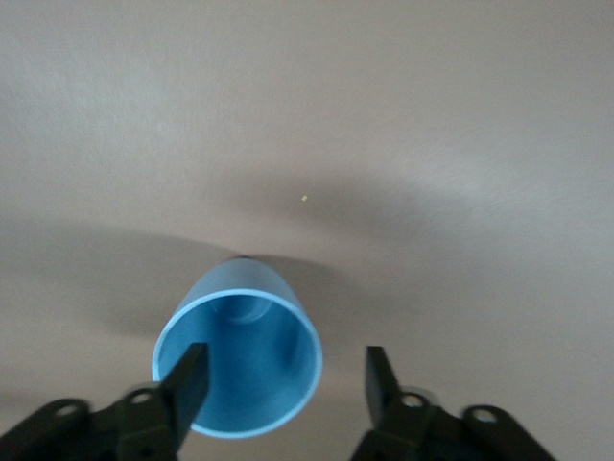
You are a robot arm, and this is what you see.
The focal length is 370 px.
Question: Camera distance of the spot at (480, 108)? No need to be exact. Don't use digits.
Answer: Twenty-eight centimetres

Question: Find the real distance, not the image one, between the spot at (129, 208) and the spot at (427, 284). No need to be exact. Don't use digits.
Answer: Twenty-three centimetres

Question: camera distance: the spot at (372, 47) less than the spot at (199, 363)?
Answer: No

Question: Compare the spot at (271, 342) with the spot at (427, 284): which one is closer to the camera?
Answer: The spot at (271, 342)

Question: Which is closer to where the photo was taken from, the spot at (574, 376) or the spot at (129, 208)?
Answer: The spot at (129, 208)

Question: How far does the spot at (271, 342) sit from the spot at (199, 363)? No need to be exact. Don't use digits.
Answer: Eleven centimetres

